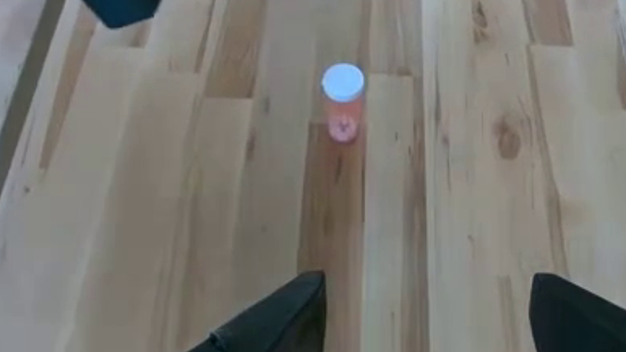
How do the spot at pixel x=565, y=4 and the spot at pixel x=17, y=334 compare, which is closer to the camera? -> The spot at pixel x=17, y=334
camera-to-spot at pixel x=320, y=31 minus camera-to-spot at pixel x=625, y=133 in meters? A rough figure will do. -> Approximately 0.06 metres
Of the spot at pixel x=216, y=286 and the spot at pixel x=317, y=328, which lies nearer to the camera? -> The spot at pixel x=317, y=328
Please report the distance between the lens and the spot at pixel x=210, y=284. Report lengths in meters. A rough figure will do. -> Approximately 0.35 metres
Tell me the distance between the spot at pixel x=317, y=328 and the spot at pixel x=320, y=31. Report lengths in meters. A rough figure will do. -> Approximately 0.38 metres
What is the true 3D distance from the spot at pixel x=216, y=286 to the spot at pixel x=625, y=133 in meters? A rough figure will do. -> Approximately 0.33 metres
Quick check: how far is the spot at pixel x=565, y=4 from the spot at pixel x=17, y=334 in meters? A rough figure will do. -> Approximately 0.49 metres
